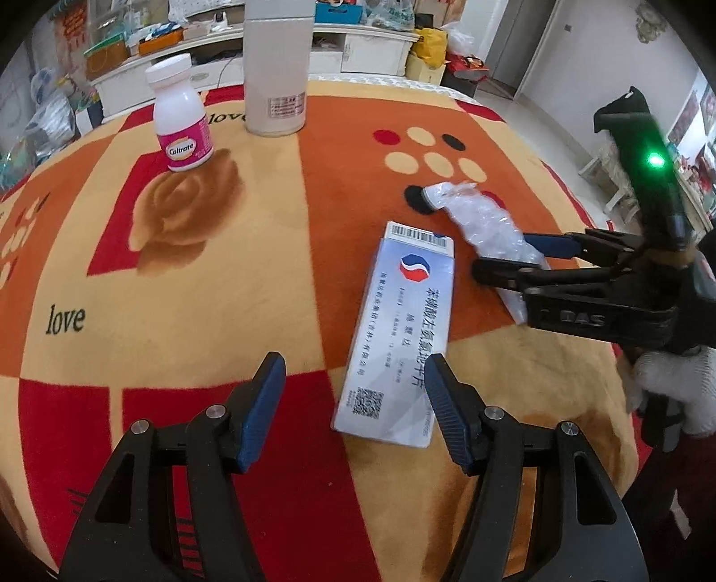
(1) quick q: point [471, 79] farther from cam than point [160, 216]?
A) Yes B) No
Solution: A) Yes
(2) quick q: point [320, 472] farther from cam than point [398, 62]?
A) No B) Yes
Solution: A) No
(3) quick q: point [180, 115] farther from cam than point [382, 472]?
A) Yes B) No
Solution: A) Yes
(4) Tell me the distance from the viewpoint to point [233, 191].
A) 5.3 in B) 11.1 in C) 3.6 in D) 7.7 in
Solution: D) 7.7 in
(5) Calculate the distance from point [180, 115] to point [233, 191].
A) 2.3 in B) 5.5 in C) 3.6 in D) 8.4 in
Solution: C) 3.6 in
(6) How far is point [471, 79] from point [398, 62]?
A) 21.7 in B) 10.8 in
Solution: A) 21.7 in
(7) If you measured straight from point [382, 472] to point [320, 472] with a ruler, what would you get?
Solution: 1.2 in
